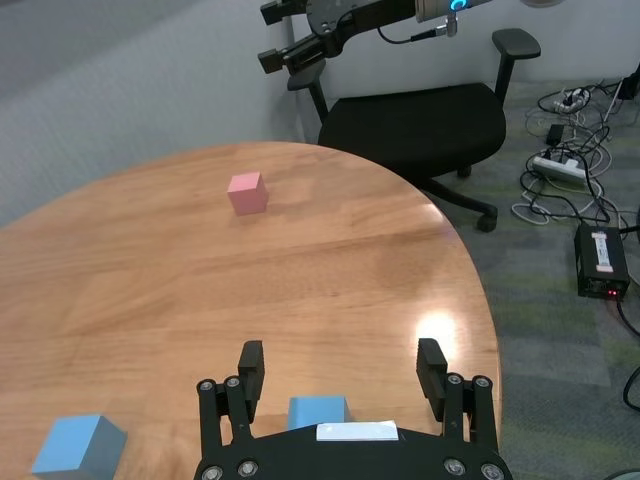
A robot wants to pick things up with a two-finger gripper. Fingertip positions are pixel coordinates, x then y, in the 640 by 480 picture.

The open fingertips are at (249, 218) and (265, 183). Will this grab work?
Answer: Yes

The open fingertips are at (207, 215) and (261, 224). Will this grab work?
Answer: No

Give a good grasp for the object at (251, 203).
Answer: [[228, 203], [275, 197]]

